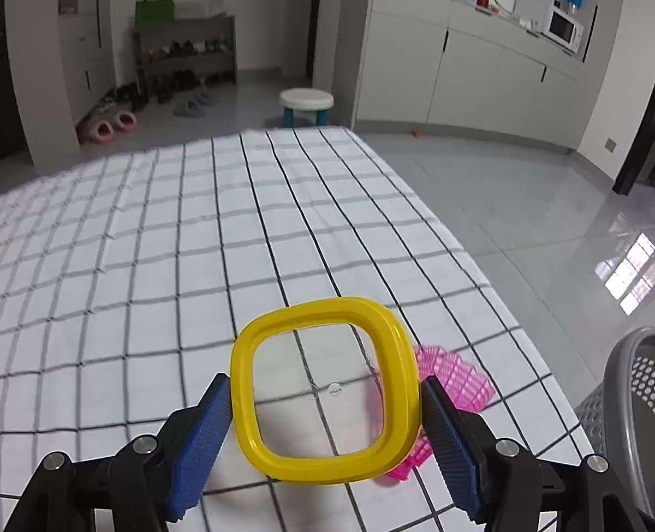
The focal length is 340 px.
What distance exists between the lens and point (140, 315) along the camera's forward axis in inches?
8.38

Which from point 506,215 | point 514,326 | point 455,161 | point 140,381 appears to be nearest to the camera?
point 140,381

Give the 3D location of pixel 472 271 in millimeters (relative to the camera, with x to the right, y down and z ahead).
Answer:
(129, 3, 277)

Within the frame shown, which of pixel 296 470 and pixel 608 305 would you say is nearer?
pixel 296 470

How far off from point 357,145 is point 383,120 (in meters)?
1.29

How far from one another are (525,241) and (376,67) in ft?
3.29

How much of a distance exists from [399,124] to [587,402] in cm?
164.0

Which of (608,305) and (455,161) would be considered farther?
(455,161)

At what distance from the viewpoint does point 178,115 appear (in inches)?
69.39

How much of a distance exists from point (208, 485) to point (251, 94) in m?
2.42

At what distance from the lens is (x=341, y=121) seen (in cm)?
162.7

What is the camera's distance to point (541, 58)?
57.02 inches

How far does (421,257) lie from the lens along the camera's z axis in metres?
0.28

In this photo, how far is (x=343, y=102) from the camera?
5.167 ft

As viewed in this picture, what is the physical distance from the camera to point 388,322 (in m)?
0.11

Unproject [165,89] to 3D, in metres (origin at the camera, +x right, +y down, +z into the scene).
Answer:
(-1.207, -1.354, 2.059)

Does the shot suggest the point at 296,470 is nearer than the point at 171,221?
Yes

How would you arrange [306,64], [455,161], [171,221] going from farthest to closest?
1. [306,64]
2. [455,161]
3. [171,221]

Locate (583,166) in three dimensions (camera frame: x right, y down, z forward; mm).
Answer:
(2076, -869, 2056)

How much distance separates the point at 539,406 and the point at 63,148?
2.19 meters

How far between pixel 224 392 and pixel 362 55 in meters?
1.56

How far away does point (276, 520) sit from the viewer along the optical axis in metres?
0.13

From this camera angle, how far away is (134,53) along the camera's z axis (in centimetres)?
187.3
